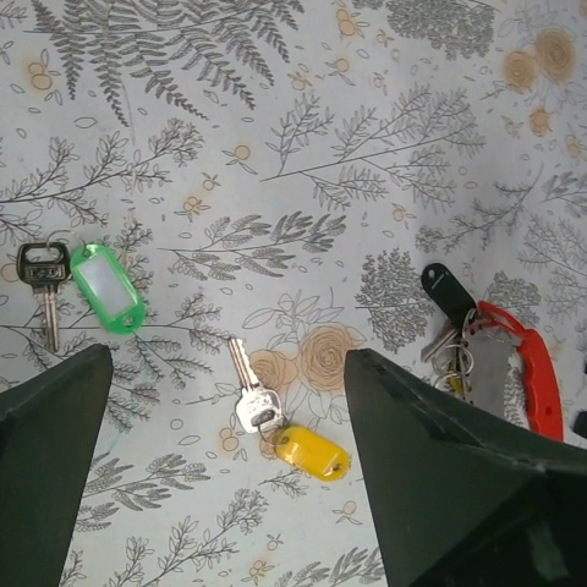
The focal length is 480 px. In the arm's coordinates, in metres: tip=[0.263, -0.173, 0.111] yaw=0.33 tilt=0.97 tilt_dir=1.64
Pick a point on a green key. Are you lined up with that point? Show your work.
Green key: at (107, 287)
Going straight down, the gripper lands at: (157, 344)
Error right in the picture: about -0.026 m
Error up in the picture: about 0.028 m
Picture right, in the arm's axes = (cos(yaw), sin(yaw)) = (cos(0.33), sin(0.33)) = (0.946, 0.324)
Picture up, in the arm's axes = (-sin(yaw), cos(yaw)) = (-0.324, 0.946)
Move = error right * picture right + error up * picture up = -0.026 * (0.946, 0.324) + 0.028 * (-0.324, 0.946) = (-0.034, 0.018) m
New position = tip + move = (0.263, -0.173) + (-0.034, 0.018) = (0.229, -0.155) m
Distance to move = sqrt((-0.034)^2 + 0.018^2) = 0.038 m
Lined up (within 0.02 m)? 0.038 >= 0.02, so no
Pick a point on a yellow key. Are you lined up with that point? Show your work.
Yellow key: at (314, 450)
Going straight down, the gripper lands at: (157, 344)
Error right in the picture: about 0.088 m
Error up in the picture: about -0.061 m
Picture right, in the arm's axes = (cos(yaw), sin(yaw)) = (cos(0.33), sin(0.33)) = (0.946, 0.324)
Picture up, in the arm's axes = (-sin(yaw), cos(yaw)) = (-0.324, 0.946)
Move = error right * picture right + error up * picture up = 0.088 * (0.946, 0.324) + (-0.061) * (-0.324, 0.946) = (0.103, -0.029) m
New position = tip + move = (0.263, -0.173) + (0.103, -0.029) = (0.366, -0.202) m
Distance to move = sqrt(0.103^2 + (-0.029)^2) = 0.107 m
Lined up (within 0.02 m)? 0.107 >= 0.02, so no
